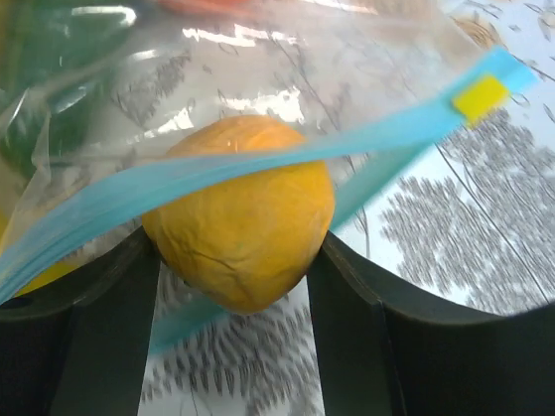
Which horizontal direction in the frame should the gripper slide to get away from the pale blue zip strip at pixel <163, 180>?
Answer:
right
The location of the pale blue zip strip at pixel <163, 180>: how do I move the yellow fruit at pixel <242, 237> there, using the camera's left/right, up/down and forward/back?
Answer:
left by 0.9 in / up by 0.6 in / forward by 0.4 in
